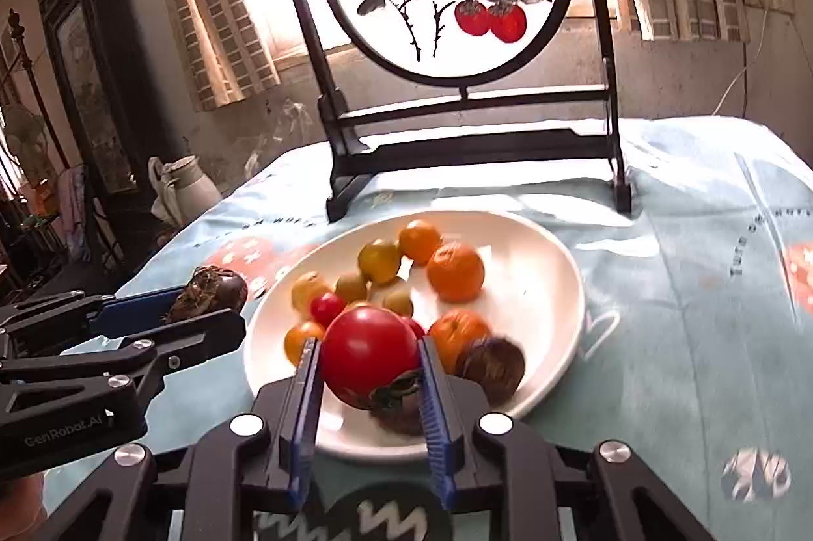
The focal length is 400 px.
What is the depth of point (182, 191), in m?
1.009
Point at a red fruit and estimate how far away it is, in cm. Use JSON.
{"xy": [506, 15], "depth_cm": 34.3}
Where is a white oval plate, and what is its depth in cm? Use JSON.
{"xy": [531, 300], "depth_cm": 28.6}
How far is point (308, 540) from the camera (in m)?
0.184
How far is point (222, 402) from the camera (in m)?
0.286
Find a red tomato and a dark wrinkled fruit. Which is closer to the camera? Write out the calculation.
Red tomato: pixel (368, 347), depth ≈ 10.7 cm
Dark wrinkled fruit: pixel (491, 362), depth ≈ 21.0 cm
Depths: 10.7 < 21.0
Closer to the camera: red tomato
